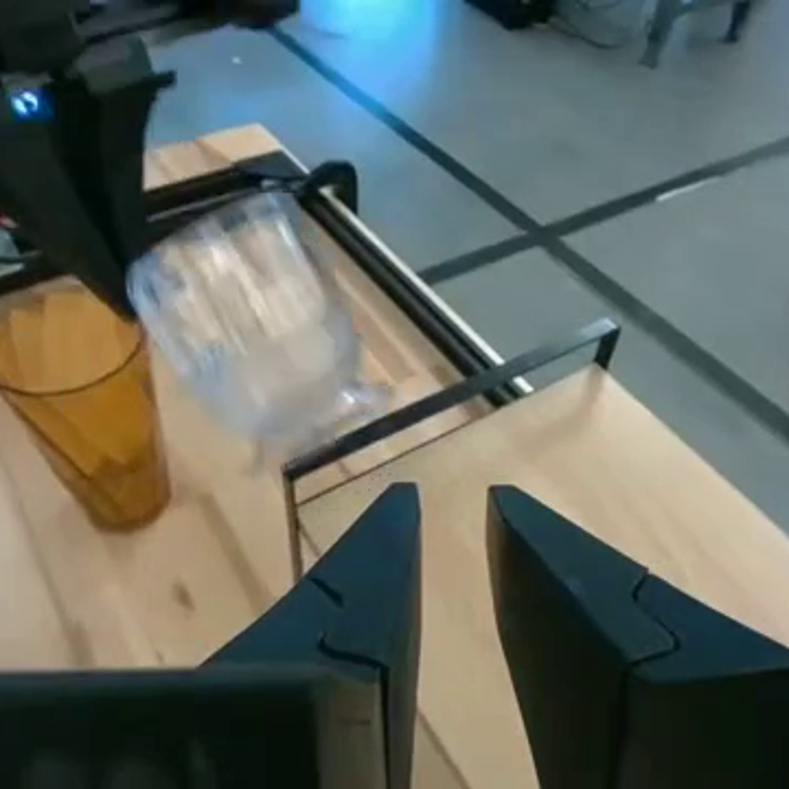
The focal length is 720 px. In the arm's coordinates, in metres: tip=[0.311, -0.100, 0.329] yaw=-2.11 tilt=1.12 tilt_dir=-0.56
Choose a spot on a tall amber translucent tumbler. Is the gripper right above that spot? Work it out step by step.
Tall amber translucent tumbler: pixel (62, 353)
Spot straight below the gripper: below the image
Error right in the image ≈ -0.215 m
Error up in the image ≈ 0.260 m
Image right, in the arm's axes = (cos(yaw), sin(yaw)) = (cos(-2.11), sin(-2.11)) = (-0.513, -0.858)
Image up, in the arm's axes = (-sin(yaw), cos(yaw)) = (0.858, -0.513)
Move = error right × image right + error up × image up = -0.215 × (-0.513, -0.858) + 0.260 × (0.858, -0.513) = (0.333, 0.051) m
Target = tip + move = (0.311, -0.100) + (0.333, 0.051) = (0.644, -0.049) m
Distance to move = √(0.333² + 0.051²) = 0.337 m
Lined up (within 0.02 m)? 0.337 ≥ 0.02, so no
